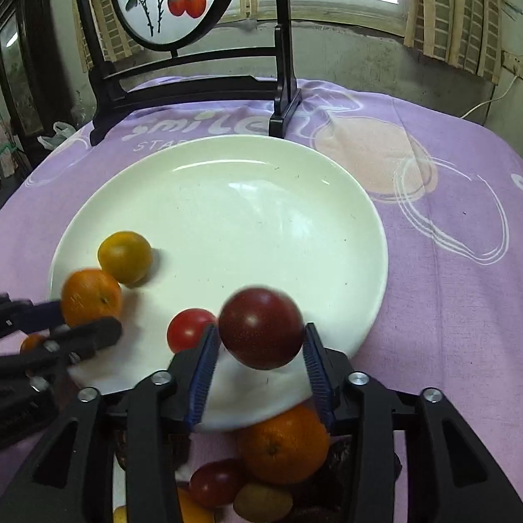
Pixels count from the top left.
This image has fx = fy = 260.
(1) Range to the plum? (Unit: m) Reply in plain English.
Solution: The distance between the lens and the plum is 0.108m.
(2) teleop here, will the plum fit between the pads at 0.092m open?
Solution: Yes
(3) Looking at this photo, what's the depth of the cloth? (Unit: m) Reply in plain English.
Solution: Seen from the camera, the cloth lies at a depth of 0.152m.
